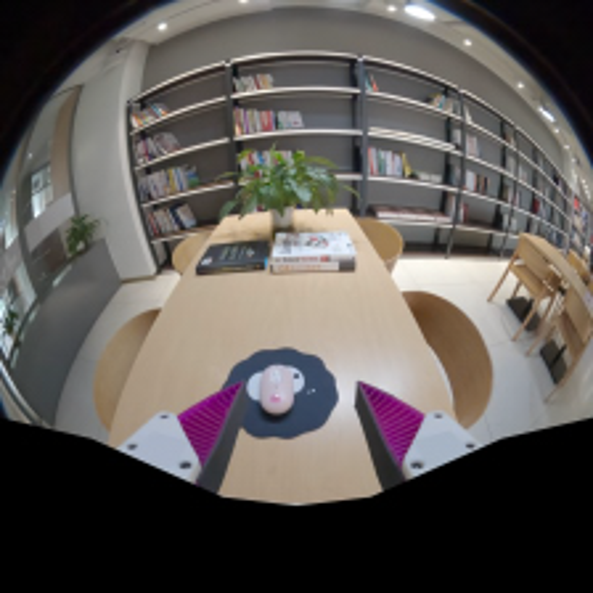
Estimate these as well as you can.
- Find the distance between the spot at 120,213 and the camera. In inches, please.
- 69.6 in
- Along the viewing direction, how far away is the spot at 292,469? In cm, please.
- 28.5 cm
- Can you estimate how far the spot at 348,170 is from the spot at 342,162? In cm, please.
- 9.7 cm
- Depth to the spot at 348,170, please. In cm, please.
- 201.4 cm
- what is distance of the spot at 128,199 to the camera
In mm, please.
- 1699 mm
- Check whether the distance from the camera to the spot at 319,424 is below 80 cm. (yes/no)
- yes
